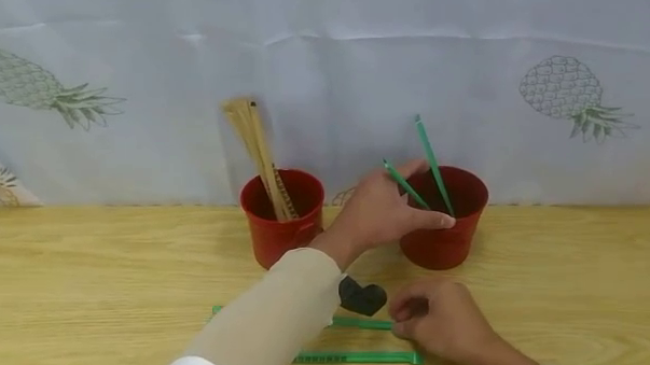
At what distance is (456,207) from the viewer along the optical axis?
1.998ft

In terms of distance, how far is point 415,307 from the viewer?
1.823 feet

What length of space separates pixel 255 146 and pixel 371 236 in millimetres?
190

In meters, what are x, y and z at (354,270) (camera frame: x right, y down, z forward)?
(0.038, 0.126, 0.641)

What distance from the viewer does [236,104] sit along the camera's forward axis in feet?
1.853

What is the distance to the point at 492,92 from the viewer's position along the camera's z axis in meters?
0.581

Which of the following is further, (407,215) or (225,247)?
(225,247)

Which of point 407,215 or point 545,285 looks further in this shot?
point 545,285

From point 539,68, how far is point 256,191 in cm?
36.5

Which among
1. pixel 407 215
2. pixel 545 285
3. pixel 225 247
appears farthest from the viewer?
pixel 225 247

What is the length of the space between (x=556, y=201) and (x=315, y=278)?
45.6cm

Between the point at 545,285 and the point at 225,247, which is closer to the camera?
the point at 545,285

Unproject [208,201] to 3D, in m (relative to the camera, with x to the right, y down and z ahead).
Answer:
(-0.161, 0.029, 0.715)

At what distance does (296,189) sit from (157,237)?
0.217 metres

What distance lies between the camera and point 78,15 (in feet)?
1.662

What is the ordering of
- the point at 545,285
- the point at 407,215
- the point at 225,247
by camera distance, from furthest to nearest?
the point at 225,247 → the point at 545,285 → the point at 407,215

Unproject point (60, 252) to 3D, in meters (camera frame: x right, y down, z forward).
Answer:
(-0.331, 0.099, 0.662)

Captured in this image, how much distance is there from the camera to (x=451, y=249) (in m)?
0.591

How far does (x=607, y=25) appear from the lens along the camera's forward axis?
1.606 feet

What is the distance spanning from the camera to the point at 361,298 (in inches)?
18.74

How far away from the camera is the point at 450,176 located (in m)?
0.601

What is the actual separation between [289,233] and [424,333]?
0.640 feet

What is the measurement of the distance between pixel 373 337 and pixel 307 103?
30.8cm
